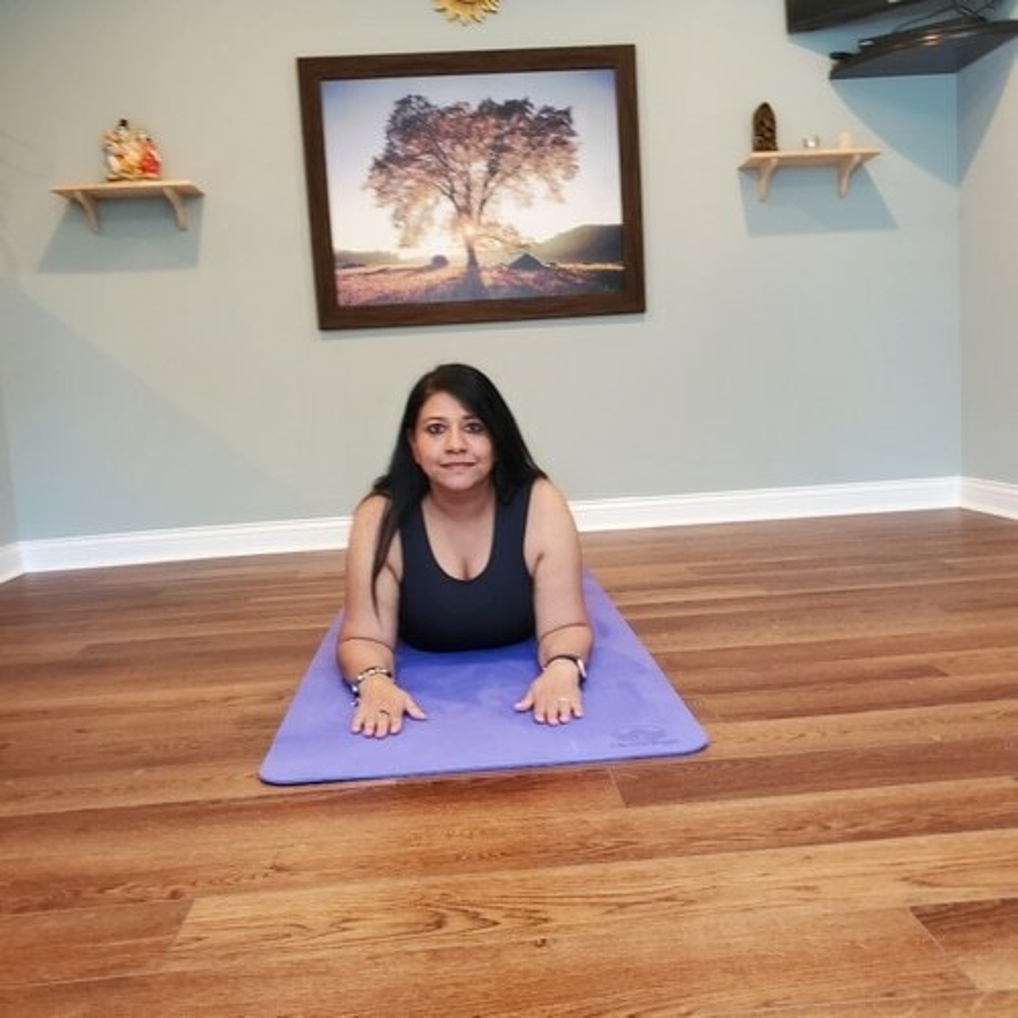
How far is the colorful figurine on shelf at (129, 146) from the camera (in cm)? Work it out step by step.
Opposite edges: (128, 120), (128, 181)
Actual size ≈ 23.2 cm
Apparent size = 181 - 120 = 61 px
Focal length ≈ 890 px
Distance from the camera = focal length · actual size / apparent size = 890 · 23.2 / 61 = 338.5 cm
